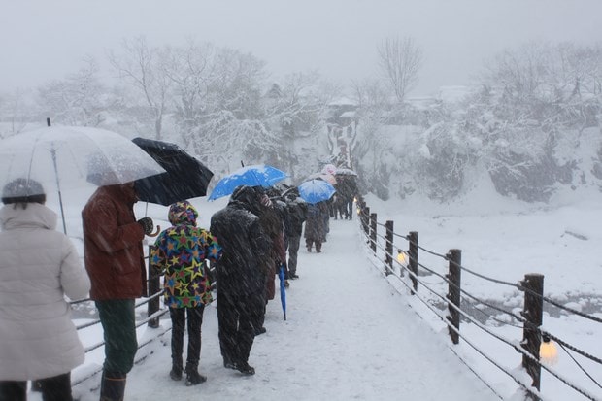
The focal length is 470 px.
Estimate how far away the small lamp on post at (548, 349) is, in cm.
427.7
